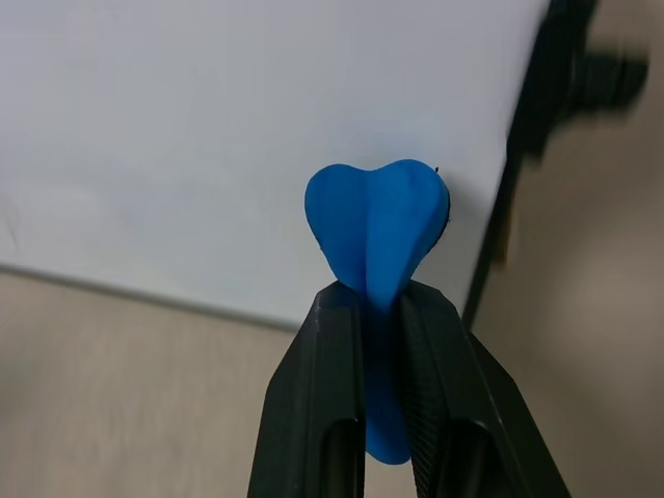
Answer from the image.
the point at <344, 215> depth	0.09 metres
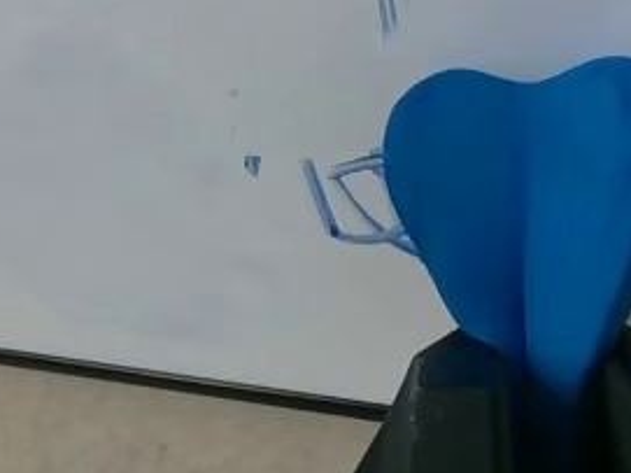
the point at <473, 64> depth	0.11 metres
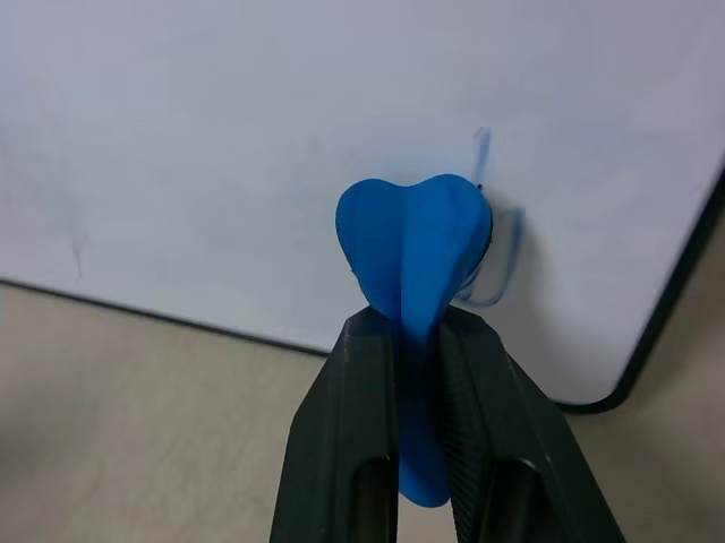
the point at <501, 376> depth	0.07 metres
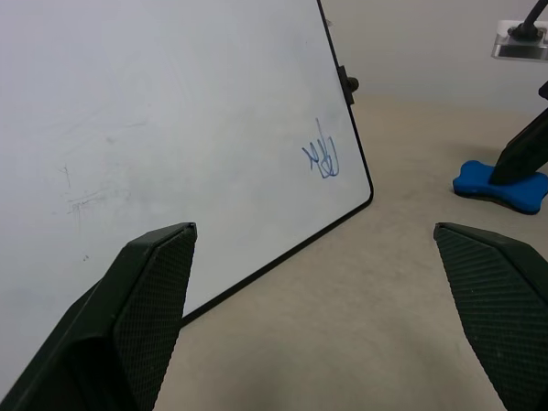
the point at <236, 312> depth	0.20 metres
